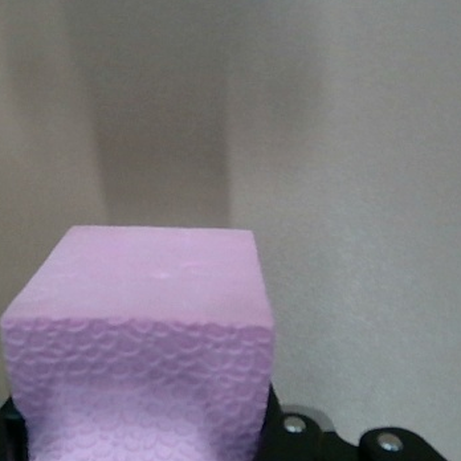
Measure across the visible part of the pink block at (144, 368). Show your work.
Actual size ≈ 5.8 cm
Edges: (8, 368), (270, 368)
Size in pixels = 270 − 8 = 262 px
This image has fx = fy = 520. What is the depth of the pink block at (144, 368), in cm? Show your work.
Distance from the camera = focal length × actual size ÷ size in pixels = 520 × 5.8 ÷ 262 = 11.5 cm
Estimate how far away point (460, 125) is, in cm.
22.4
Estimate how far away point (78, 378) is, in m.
0.113
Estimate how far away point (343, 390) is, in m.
0.262
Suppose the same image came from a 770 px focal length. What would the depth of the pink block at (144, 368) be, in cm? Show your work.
Distance from the camera = focal length × actual size ÷ size in pixels = 770 × 5.8 ÷ 262 = 17.0 cm
